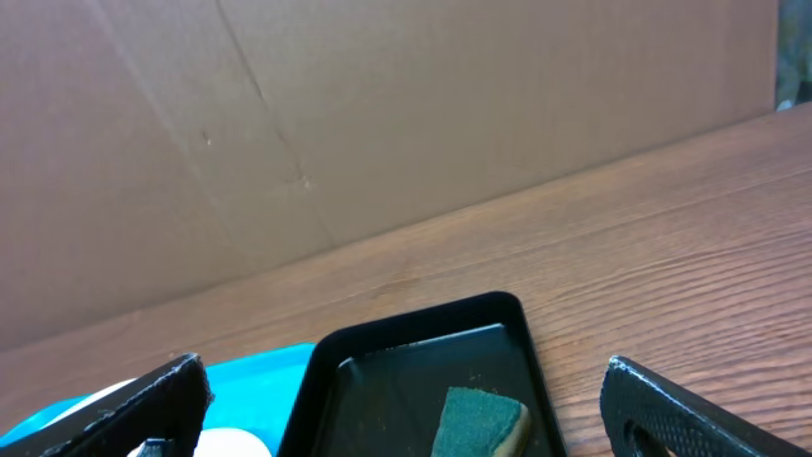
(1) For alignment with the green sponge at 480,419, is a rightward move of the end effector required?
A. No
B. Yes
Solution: B
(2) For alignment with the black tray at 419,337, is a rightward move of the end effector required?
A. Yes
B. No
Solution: A
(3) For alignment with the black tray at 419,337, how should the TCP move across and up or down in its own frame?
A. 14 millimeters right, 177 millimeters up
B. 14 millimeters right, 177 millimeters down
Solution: B
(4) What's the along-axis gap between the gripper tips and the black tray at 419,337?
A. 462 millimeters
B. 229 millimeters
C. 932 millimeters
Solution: B
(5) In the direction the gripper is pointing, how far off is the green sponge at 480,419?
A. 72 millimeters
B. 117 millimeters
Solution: B
